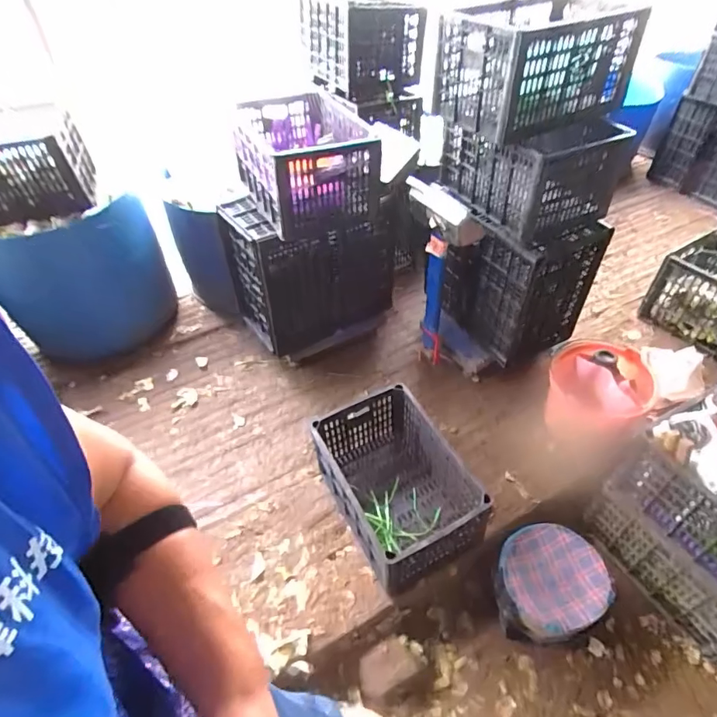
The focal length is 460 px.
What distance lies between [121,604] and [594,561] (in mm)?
1150

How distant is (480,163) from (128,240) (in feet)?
3.766

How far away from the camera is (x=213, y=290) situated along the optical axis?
1988 mm

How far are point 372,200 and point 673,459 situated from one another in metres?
1.023

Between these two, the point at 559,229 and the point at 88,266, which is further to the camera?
the point at 88,266

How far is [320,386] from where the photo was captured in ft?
5.208

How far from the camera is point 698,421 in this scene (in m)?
1.039

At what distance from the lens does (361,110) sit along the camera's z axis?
1.665m

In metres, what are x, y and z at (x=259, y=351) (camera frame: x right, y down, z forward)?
(-0.374, -0.025, 1.778)

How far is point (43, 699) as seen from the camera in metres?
0.166

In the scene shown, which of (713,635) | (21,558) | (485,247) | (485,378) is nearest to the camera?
(21,558)

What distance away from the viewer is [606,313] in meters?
1.809

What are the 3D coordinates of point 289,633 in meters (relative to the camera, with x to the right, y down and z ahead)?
(-0.162, 0.650, 1.065)

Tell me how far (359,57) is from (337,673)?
196.5cm

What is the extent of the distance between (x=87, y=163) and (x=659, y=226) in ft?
7.965

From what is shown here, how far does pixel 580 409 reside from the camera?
51.89 inches

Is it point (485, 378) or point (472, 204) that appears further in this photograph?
point (485, 378)

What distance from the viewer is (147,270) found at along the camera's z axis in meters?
1.682

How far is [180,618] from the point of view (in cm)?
30.7

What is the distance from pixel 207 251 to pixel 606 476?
1.519 meters

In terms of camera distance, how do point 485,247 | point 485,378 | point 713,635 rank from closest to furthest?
point 713,635
point 485,247
point 485,378

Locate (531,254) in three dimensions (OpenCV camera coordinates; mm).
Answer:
(457, -273, 1218)
